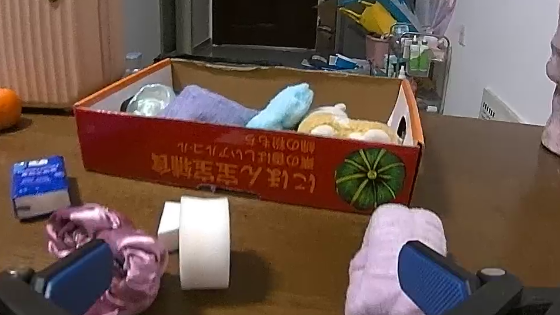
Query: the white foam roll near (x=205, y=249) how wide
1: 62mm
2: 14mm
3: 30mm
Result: 3: 30mm
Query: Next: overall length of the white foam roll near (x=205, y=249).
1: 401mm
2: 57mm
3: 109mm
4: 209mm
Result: 2: 57mm
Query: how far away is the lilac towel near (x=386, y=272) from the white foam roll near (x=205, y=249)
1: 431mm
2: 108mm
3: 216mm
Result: 2: 108mm
